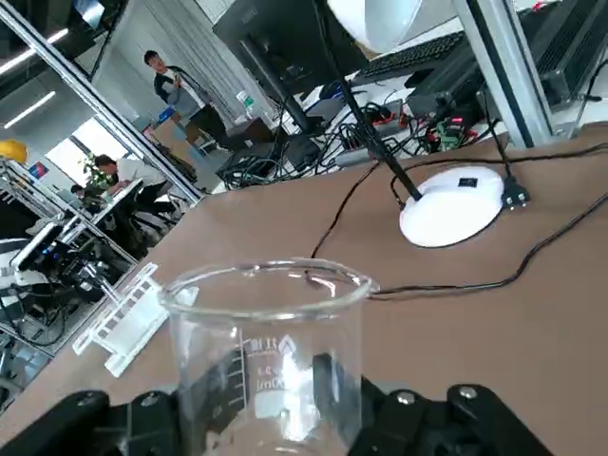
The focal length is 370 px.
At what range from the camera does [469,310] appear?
1.196 ft

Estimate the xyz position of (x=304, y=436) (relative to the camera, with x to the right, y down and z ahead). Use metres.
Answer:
(0.000, 0.056, 0.099)

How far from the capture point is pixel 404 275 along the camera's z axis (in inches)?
17.80

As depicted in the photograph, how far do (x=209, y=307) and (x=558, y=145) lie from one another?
0.476m

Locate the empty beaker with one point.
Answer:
(271,352)

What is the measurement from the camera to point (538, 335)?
308mm

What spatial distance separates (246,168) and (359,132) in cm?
44.7

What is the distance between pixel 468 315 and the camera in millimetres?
360

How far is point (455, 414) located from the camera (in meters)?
0.096

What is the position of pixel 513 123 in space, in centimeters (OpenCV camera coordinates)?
(25.9, -13.3, 45.4)

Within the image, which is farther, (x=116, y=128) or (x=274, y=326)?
(x=116, y=128)

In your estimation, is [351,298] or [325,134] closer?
[351,298]

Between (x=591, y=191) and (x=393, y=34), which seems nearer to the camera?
(x=393, y=34)

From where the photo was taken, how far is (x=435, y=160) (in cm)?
58.8

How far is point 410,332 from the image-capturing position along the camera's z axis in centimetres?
38.9

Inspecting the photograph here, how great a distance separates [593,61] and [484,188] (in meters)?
0.285

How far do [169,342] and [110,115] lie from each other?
849 mm

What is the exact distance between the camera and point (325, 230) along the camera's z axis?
0.651 meters
